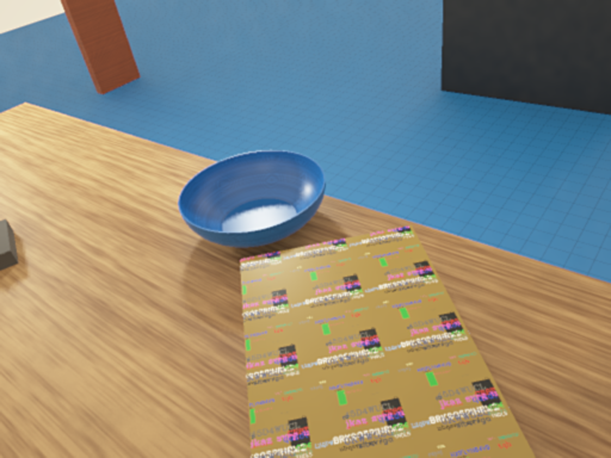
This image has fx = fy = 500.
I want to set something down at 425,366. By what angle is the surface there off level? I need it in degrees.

0°

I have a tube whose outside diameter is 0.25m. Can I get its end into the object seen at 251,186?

No

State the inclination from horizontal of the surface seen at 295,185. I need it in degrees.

39°

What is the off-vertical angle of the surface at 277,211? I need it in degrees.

90°

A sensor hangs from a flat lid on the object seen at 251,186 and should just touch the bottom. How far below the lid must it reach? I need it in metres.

0.04m

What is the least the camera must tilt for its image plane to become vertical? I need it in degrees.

37°

